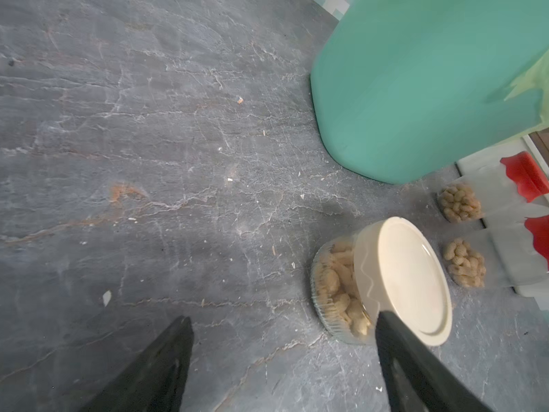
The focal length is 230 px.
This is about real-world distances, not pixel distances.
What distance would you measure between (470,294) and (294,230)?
0.329m

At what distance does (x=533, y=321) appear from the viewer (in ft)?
1.452

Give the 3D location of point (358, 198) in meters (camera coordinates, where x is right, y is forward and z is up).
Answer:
(0.104, 0.278, 0.009)

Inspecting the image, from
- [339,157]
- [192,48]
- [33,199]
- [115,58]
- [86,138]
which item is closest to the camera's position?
[33,199]

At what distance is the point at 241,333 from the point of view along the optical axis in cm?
15.2

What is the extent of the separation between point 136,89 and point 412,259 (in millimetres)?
235

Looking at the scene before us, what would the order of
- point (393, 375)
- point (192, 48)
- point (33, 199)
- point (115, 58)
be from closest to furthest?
point (393, 375)
point (33, 199)
point (115, 58)
point (192, 48)

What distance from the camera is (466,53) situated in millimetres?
159

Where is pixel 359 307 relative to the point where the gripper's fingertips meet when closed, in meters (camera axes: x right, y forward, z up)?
(0.053, 0.057, -0.015)

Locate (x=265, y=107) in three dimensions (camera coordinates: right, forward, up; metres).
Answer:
(-0.010, 0.249, 0.101)

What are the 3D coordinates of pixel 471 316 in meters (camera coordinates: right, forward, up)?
(0.280, 0.320, -0.146)

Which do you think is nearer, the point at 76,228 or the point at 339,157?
the point at 76,228

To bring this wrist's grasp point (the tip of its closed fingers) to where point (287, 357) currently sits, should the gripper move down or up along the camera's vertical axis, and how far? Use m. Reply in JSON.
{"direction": "down", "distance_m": 0.051}

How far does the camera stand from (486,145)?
0.781 feet

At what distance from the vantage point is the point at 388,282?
0.137 metres

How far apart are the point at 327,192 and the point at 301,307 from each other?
119mm

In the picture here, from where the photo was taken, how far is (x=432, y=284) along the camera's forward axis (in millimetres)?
157

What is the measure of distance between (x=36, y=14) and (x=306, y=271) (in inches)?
10.25

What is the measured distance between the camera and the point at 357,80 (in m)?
0.228

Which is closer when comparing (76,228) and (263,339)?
(76,228)

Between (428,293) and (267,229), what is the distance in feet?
0.398

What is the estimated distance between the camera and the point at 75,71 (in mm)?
158

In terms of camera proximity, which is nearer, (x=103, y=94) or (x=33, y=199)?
(x=33, y=199)

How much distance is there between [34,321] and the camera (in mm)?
109

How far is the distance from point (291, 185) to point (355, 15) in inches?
7.53

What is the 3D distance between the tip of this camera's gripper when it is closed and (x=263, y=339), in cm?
7.3

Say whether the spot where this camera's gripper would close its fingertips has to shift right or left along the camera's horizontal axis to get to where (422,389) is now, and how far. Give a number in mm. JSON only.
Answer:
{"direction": "right", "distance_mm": 38}
